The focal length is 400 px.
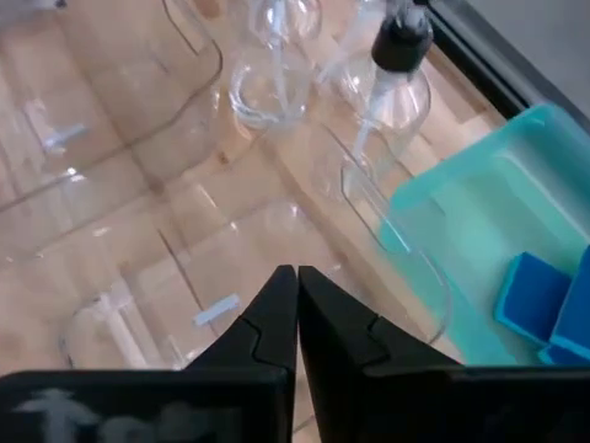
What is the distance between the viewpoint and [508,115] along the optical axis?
427 millimetres

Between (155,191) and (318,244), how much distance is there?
0.155 metres

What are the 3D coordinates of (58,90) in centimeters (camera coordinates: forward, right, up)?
(38.3, -23.7, 13.1)

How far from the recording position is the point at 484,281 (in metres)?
0.361

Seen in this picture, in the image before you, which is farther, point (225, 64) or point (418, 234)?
point (225, 64)

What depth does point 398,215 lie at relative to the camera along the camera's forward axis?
374 millimetres

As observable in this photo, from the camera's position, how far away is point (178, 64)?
410 mm

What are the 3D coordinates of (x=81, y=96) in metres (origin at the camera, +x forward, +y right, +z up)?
(0.384, -0.213, 0.125)

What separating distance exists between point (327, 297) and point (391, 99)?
0.209 m

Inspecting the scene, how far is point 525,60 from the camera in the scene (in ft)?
1.469

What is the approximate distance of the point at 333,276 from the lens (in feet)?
1.135

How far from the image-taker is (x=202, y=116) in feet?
1.279

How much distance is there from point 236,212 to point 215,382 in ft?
1.073

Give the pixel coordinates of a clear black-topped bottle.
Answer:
(398, 74)

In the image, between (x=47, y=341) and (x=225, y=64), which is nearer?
(x=47, y=341)

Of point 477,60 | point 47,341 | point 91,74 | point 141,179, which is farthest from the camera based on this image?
point 477,60

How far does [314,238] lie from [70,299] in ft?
0.687

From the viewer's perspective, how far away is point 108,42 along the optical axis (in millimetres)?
411
